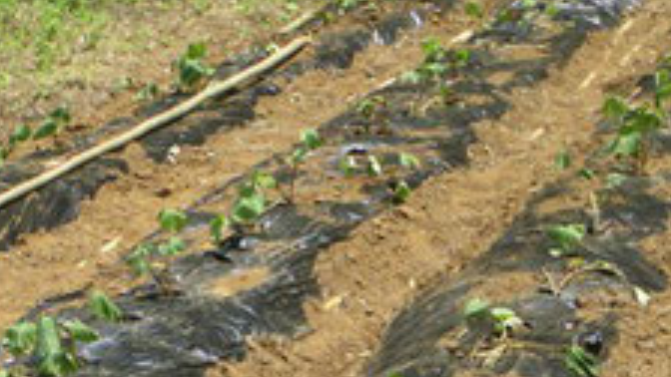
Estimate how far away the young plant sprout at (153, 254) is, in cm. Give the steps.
Opposite edges: (180, 208), (138, 288)
Real span ≈ 40.9 cm
Span in the image = √((180 - 138)² + (288 - 208)²) = 90 px
Focal length ≈ 1490 px
Depth = focal length · real span / span in the image = 1490 · 40.9 / 90 = 677.1 cm
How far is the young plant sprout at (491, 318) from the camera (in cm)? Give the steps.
Opposite edges: (462, 312), (527, 327)
Real span ≈ 24.2 cm
Span in the image = √((527 - 462)² + (327 - 312)²) = 67 px
Depth = focal length · real span / span in the image = 1490 · 24.2 / 67 = 538.2 cm
